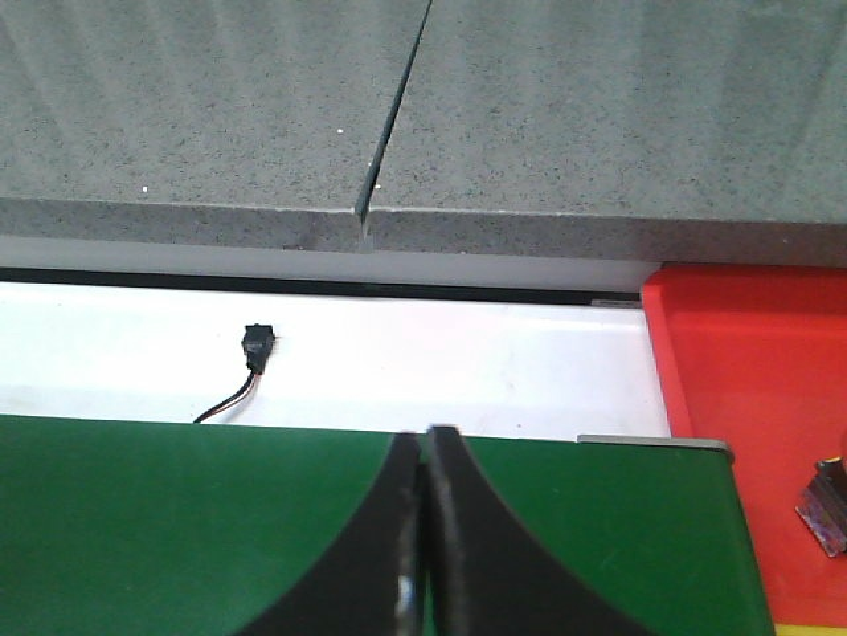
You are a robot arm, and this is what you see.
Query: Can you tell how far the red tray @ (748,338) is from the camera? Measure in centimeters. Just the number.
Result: 48.4
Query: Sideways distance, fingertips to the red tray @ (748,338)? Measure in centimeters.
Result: 23.7 to the right
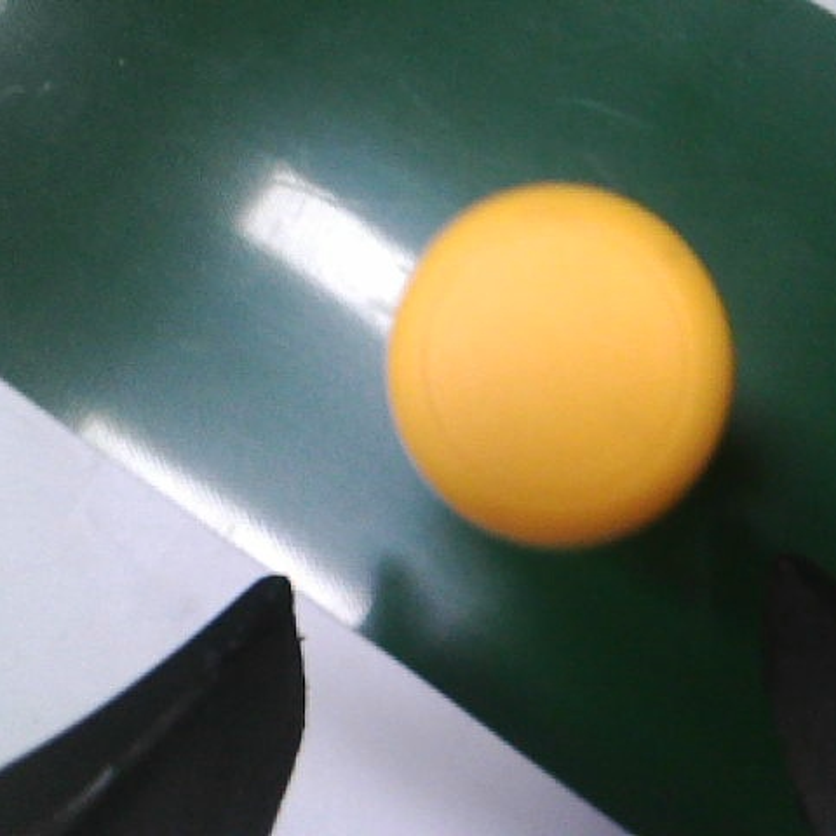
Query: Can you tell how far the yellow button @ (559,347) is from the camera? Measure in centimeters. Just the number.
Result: 8.9
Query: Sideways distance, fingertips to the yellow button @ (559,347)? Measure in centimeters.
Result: 0.1 to the right
